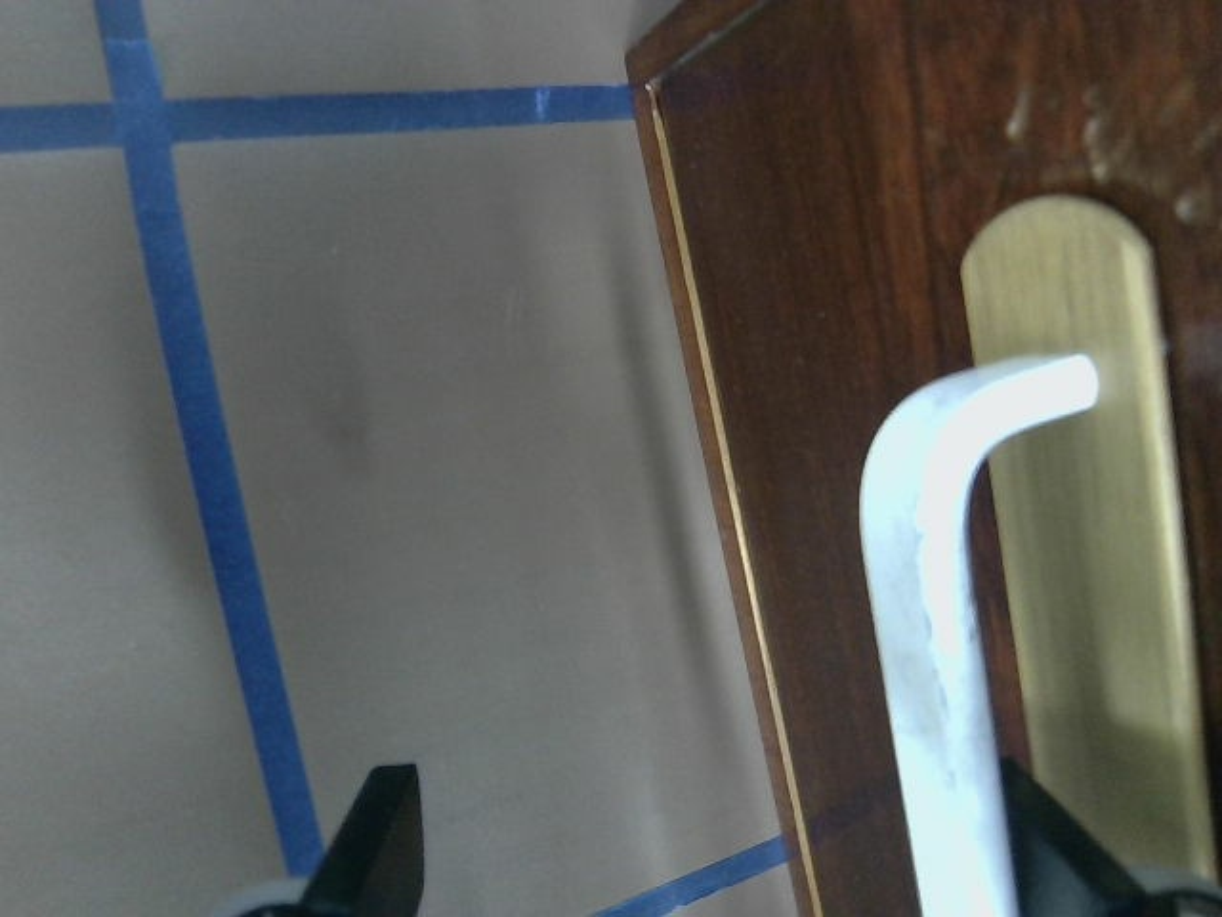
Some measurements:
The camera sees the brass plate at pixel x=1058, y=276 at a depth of 12.7 cm.
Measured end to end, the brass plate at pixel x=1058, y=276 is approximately 10.0 cm.
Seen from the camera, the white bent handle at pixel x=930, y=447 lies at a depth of 11.9 cm.
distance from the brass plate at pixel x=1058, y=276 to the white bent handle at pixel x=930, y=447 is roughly 3.3 cm
